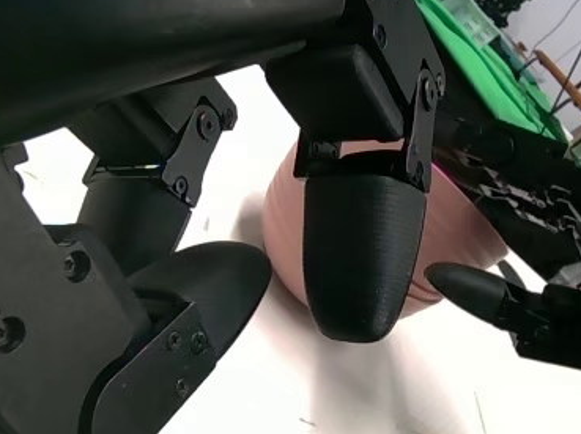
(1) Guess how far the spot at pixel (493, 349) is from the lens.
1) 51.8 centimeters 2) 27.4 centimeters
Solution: 1) 51.8 centimeters
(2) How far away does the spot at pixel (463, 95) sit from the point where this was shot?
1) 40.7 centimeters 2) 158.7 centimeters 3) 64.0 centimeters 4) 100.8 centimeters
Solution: 4) 100.8 centimeters
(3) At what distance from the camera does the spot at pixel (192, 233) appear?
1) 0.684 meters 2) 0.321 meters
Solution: 2) 0.321 meters
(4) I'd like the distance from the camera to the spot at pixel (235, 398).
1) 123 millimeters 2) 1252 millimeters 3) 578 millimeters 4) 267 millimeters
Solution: 4) 267 millimeters
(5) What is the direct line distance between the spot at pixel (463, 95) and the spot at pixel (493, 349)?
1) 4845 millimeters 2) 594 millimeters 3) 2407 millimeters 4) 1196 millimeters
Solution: 2) 594 millimeters
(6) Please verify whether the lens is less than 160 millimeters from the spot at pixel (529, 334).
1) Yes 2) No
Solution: 2) No
